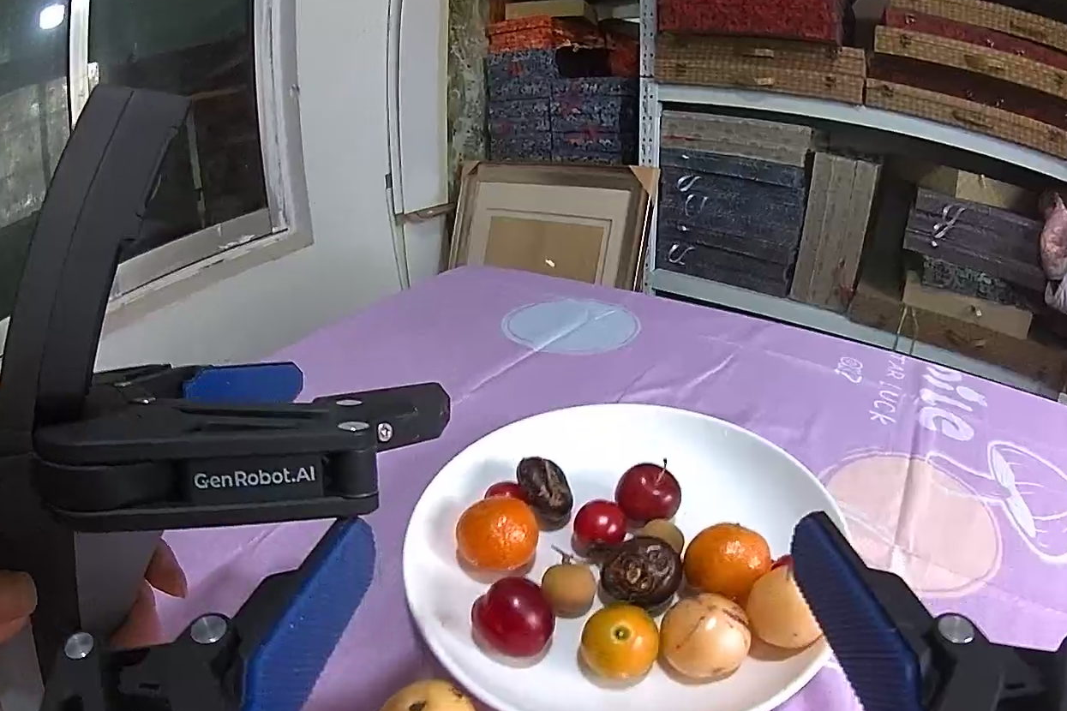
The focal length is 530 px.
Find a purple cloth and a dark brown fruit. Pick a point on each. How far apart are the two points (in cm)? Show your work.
Purple cloth: at (1010, 519), depth ≈ 30.9 cm
Dark brown fruit: at (544, 484), depth ≈ 31.2 cm
Offset across the image ≈ 37.3 cm
Depth offset = 31.2 − 30.9 = 0.3 cm
Straight-line distance = √(offset across the image² + depth offset²) = √(37.3² + 0.3²) = 37.3 cm
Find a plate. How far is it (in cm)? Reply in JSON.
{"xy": [734, 476], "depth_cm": 35.3}
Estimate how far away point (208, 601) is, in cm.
25.5
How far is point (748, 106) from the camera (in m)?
1.120
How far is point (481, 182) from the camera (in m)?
1.547
